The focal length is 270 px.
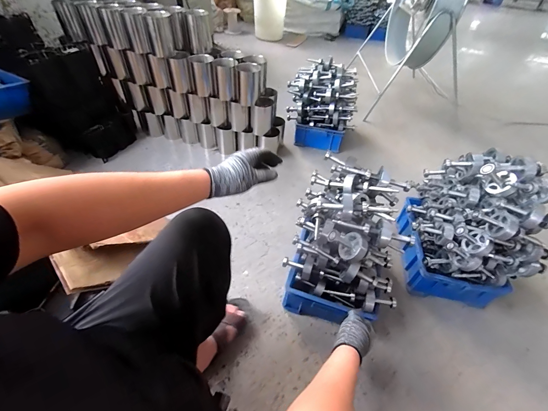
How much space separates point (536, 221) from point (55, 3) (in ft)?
6.761

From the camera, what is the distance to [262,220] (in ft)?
4.048

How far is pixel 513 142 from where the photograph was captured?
1.803m

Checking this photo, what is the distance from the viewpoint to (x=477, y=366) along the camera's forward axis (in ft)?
2.838

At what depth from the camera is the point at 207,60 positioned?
134.5 cm

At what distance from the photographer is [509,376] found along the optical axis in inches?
33.42

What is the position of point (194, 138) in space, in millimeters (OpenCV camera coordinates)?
(-470, -395, 1582)

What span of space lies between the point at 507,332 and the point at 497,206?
0.494 meters

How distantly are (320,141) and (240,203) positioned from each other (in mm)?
658

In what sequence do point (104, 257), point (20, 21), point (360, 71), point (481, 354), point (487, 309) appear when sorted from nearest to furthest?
1. point (104, 257)
2. point (481, 354)
3. point (487, 309)
4. point (20, 21)
5. point (360, 71)

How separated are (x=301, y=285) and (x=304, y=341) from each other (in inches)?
6.99

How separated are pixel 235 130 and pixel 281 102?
80.6cm

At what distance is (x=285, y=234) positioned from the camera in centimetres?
117.9

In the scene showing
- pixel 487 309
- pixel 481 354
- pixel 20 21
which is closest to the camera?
pixel 481 354

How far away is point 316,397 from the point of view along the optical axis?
0.411 m

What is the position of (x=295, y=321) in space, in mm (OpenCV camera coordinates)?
(75, 402, 933)

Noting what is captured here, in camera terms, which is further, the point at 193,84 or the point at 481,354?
the point at 193,84

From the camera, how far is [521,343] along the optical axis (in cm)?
92.6

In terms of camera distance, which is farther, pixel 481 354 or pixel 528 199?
pixel 481 354

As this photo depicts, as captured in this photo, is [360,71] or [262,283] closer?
[262,283]

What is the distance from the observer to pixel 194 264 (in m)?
0.515

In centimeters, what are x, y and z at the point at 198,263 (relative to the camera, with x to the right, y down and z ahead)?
(-14.7, 11.1, 52.0)

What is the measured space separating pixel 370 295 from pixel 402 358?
0.872 feet
